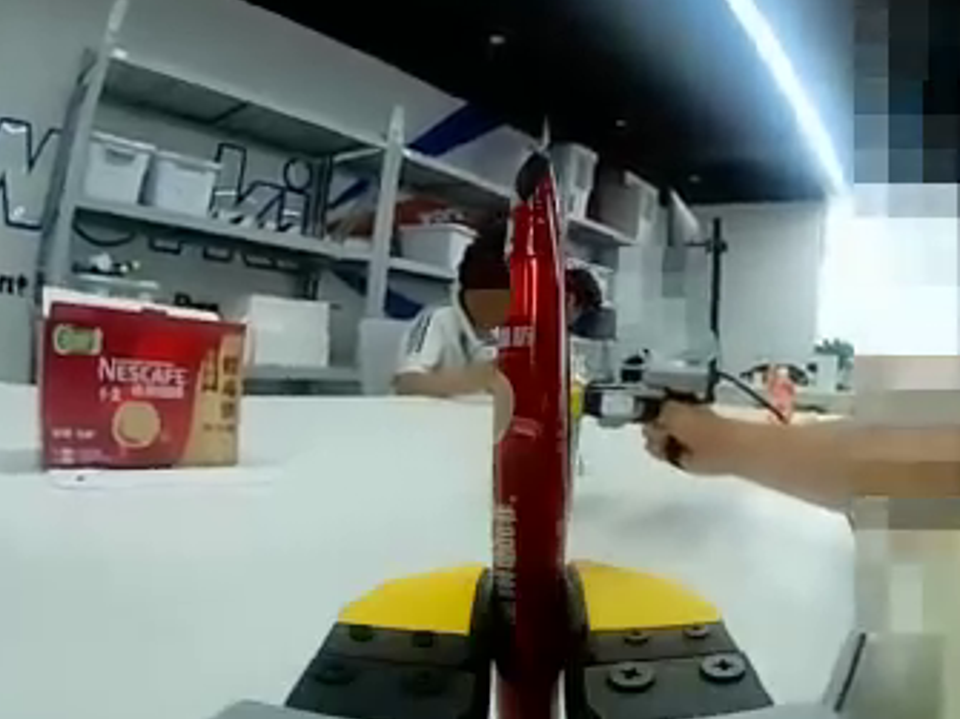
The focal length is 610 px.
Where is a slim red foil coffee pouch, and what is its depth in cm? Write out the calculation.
Location: (531, 454)
Edges: (497, 490), (568, 492)
Apparent span = sqrt((568 - 497)^2 + (492 - 490)^2) = 71 px
Actual span: about 1.2 cm
Depth = focal length * actual span / apparent span = 610 * 1.2 / 71 = 10.3 cm
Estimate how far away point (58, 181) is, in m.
1.934
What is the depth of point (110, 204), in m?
1.737
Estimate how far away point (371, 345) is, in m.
2.098
